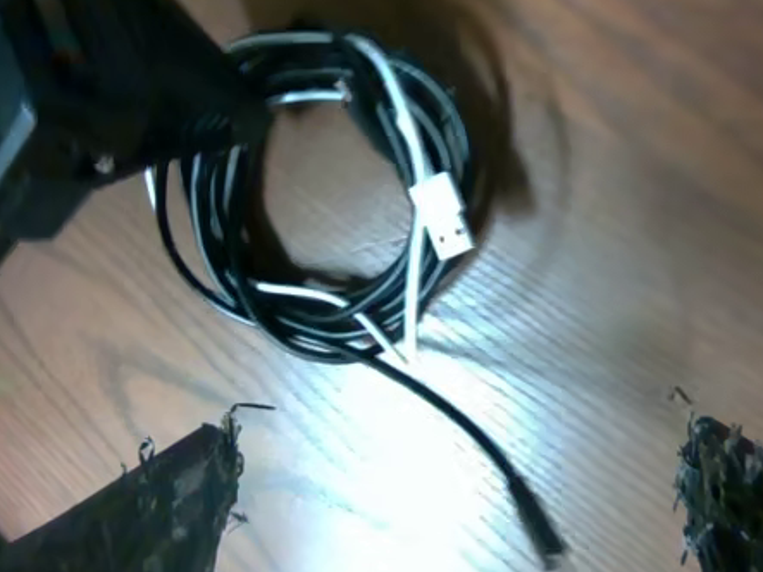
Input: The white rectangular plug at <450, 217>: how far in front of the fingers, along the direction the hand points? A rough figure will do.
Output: 10 centimetres
